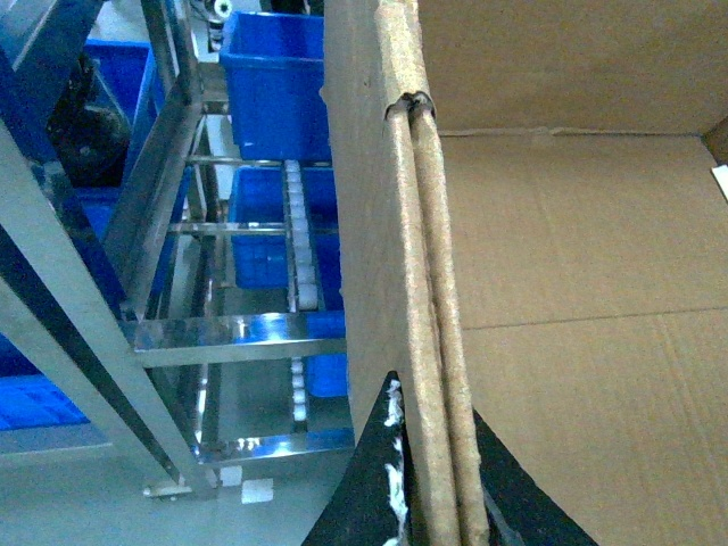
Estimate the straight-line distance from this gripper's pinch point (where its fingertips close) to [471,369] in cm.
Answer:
17.2

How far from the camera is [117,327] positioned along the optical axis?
42.6cm

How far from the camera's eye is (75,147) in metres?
0.771

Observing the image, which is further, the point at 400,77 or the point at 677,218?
the point at 677,218

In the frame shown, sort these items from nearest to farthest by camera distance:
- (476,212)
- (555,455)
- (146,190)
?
(555,455)
(476,212)
(146,190)

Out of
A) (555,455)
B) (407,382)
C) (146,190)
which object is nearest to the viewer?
(407,382)

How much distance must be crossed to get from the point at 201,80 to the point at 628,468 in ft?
3.407

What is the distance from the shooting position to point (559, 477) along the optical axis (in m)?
0.244

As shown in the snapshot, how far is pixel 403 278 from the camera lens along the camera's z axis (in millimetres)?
79

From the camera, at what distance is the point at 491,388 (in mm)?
260

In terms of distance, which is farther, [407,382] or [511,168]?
[511,168]

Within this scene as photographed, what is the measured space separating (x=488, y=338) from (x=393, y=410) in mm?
207

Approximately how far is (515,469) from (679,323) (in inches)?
11.11

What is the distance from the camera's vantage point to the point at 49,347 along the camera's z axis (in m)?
0.434

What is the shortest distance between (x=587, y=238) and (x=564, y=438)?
0.447 feet

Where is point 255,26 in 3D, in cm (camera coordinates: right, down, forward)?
(-22.9, -49.4, 87.7)

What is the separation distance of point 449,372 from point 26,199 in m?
0.339

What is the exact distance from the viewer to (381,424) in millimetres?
73

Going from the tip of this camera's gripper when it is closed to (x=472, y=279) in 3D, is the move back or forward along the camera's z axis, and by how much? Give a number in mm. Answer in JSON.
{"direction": "forward", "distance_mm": 188}

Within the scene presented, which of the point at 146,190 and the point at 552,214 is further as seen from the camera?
the point at 146,190

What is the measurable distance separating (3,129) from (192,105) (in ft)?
2.546

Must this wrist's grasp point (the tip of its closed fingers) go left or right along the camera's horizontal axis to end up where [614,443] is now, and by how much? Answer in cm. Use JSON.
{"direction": "right", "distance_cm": 12.6}

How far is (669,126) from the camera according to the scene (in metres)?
0.354

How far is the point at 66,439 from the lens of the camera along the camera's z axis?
2.150 ft

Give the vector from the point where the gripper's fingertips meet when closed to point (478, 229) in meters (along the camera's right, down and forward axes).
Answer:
(0.060, -0.058, 0.204)

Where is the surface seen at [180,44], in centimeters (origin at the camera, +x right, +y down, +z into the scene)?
(-39.2, -48.1, 92.0)

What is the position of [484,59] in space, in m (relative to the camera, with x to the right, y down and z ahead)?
(0.067, -0.136, 0.277)
